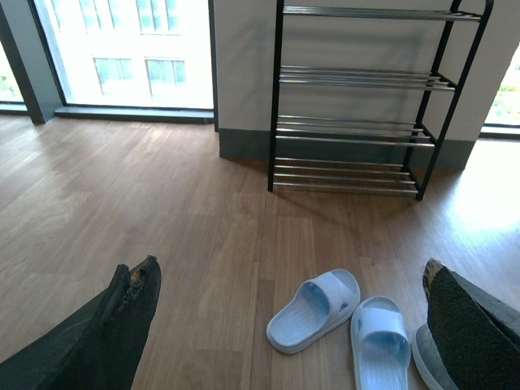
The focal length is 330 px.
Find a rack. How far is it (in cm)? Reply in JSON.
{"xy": [370, 176], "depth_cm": 112.6}
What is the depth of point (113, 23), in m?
1.622
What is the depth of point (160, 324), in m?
0.649
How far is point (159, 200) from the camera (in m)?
1.015
